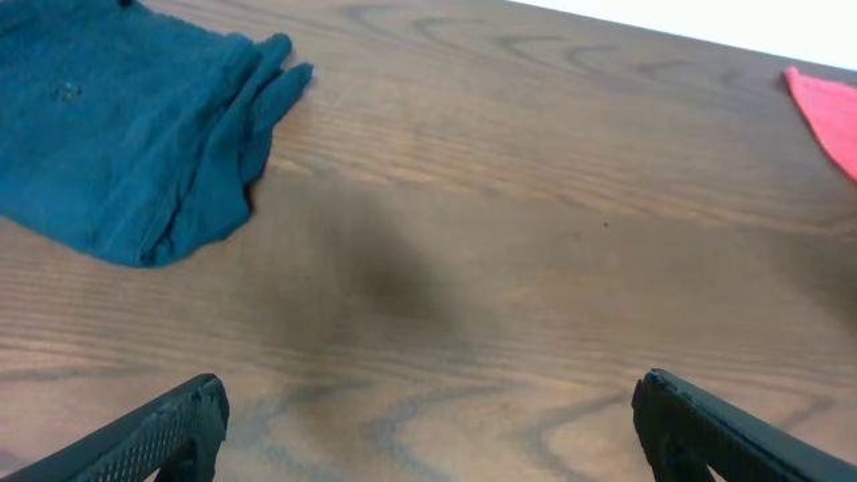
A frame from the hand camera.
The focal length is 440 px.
| the navy cloth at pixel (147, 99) L-R distance from jaws | 241 millimetres left |
| the navy cloth depth estimate | 367 millimetres |
| gripper-frame vertical shift to the navy cloth | 19 millimetres up |
